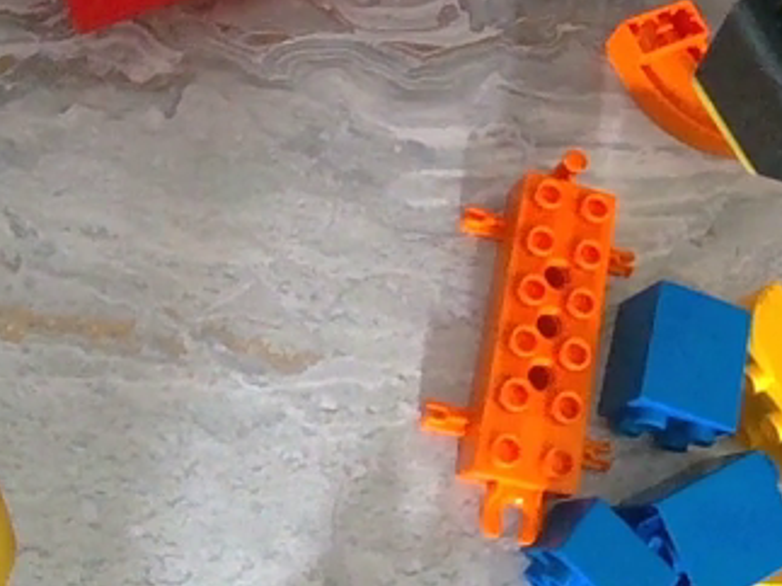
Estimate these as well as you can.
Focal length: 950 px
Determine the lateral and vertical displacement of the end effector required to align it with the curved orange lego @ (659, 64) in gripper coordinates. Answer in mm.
62 mm right; 36 mm down
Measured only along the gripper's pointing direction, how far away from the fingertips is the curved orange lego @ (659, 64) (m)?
0.244 m
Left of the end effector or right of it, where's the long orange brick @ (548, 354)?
Right
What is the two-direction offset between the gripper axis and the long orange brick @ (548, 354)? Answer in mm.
21 mm right; 100 mm down
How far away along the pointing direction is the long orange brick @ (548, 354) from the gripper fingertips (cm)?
16.4 cm
